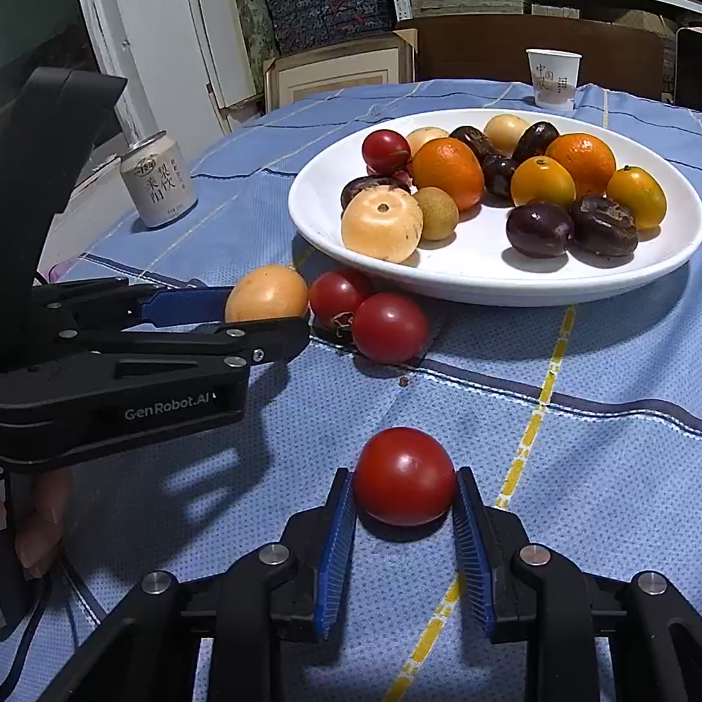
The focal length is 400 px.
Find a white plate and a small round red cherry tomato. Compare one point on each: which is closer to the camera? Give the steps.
White plate: pixel (493, 279), depth ~ 13.8 cm
Small round red cherry tomato: pixel (403, 480), depth ~ 10.9 cm
Depths: 10.9 < 13.8
Answer: small round red cherry tomato
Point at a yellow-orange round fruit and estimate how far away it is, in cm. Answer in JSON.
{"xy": [447, 165], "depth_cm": 19.7}
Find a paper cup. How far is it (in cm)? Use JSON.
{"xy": [555, 69], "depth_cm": 35.9}
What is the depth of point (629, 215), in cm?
17.5
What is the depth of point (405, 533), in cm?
12.2
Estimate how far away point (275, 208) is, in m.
0.285
